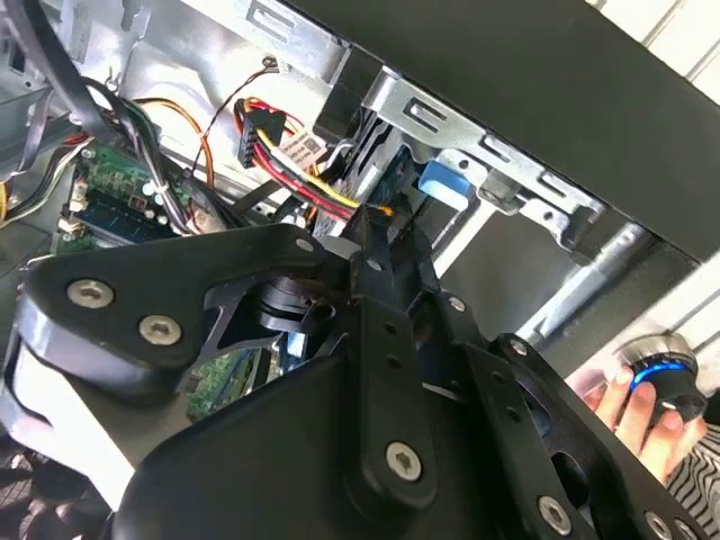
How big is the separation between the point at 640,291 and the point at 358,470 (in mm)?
131

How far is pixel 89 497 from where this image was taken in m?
0.334

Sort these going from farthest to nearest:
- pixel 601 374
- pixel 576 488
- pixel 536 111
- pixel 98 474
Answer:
1. pixel 601 374
2. pixel 536 111
3. pixel 576 488
4. pixel 98 474

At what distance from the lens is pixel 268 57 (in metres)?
0.270

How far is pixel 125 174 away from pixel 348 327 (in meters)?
0.267

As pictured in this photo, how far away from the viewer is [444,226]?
0.530 ft

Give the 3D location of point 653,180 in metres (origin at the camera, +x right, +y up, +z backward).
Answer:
(0.085, 0.025, -0.128)

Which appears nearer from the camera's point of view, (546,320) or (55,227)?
(546,320)

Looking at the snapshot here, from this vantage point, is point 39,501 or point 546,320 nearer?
point 546,320

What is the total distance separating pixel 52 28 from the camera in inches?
6.00

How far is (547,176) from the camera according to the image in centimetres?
13.3

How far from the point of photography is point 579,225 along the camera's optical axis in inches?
5.74

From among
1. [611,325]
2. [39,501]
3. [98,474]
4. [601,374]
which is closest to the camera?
[98,474]

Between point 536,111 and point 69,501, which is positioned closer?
point 536,111

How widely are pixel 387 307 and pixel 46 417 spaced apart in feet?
0.211

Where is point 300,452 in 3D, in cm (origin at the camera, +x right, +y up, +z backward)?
(-0.8, -2.7, -6.5)

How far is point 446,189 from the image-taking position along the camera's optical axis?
14.3 centimetres

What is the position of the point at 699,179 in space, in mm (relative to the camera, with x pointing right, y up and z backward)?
(99, 26, -127)

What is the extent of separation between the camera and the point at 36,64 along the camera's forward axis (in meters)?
0.159

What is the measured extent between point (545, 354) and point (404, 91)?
10.8 centimetres

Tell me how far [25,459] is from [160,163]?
276mm

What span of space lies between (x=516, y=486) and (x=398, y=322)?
0.038 metres

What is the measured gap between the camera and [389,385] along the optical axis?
0.248 ft
